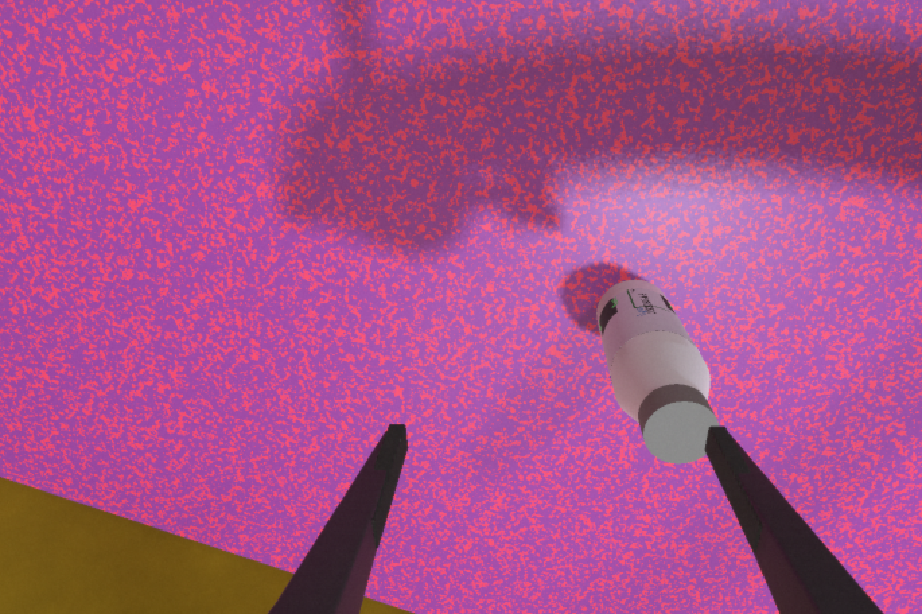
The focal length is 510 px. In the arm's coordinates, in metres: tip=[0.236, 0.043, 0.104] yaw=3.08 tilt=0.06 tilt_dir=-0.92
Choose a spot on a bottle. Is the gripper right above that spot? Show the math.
Bottle: pixel (656, 370)
Going straight down, the gripper lands at: (549, 260)
Error right in the image ≈ 0.046 m
Error up in the image ≈ -0.018 m
Image right, in the arm's axes = (cos(yaw), sin(yaw)) = (cos(3.08), sin(3.08)) = (-0.998, 0.062)
Image up, in the arm's axes = (-sin(yaw), cos(yaw)) = (-0.062, -0.998)
Move = error right · image right + error up · image up = 0.046 · (-0.998, 0.062) + (-0.018) · (-0.062, -0.998) = (-0.045, 0.021) m
Target = tip + move = (0.236, 0.043) + (-0.045, 0.021) = (0.191, 0.064) m
Distance to move = √((-0.045)² + 0.021²) = 0.050 m
Lined up (within 0.02 m)? 0.050 ≥ 0.02, so no
